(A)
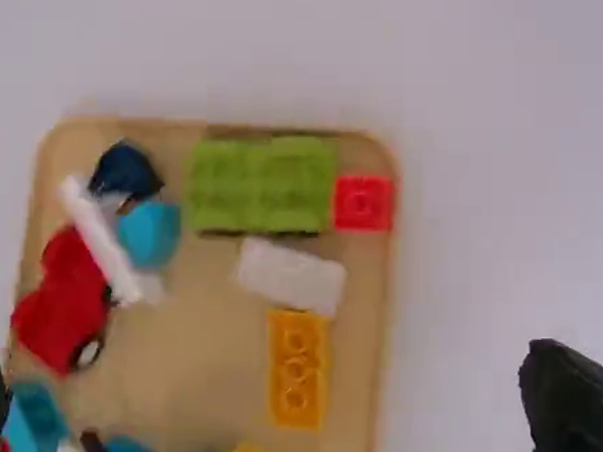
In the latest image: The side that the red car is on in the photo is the left.
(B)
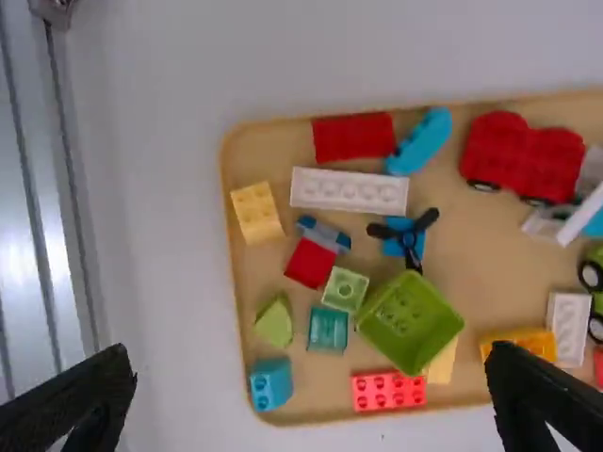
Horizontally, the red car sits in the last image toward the right.
